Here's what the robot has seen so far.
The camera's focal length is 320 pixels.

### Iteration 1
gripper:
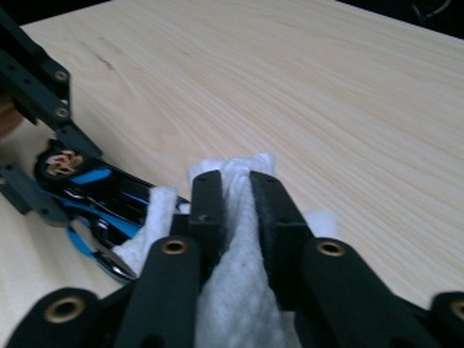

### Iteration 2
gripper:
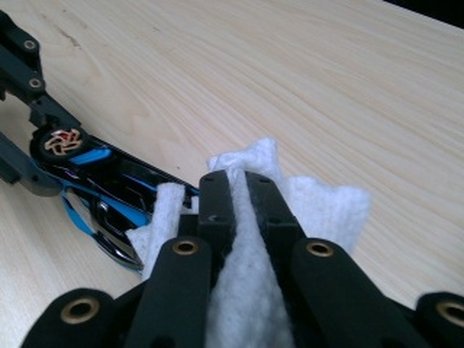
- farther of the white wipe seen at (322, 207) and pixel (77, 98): pixel (77, 98)
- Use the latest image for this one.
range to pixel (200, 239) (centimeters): 7.0
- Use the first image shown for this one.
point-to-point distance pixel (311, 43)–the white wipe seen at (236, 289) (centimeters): 36.2
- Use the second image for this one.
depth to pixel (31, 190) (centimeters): 14.4
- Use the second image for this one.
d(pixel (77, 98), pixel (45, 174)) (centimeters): 14.3
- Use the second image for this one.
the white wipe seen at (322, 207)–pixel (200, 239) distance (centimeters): 5.3
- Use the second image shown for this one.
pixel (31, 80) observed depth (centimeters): 14.9
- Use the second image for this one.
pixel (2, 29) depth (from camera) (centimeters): 15.0
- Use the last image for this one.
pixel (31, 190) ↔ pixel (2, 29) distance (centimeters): 8.5
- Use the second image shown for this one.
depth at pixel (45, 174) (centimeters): 13.7
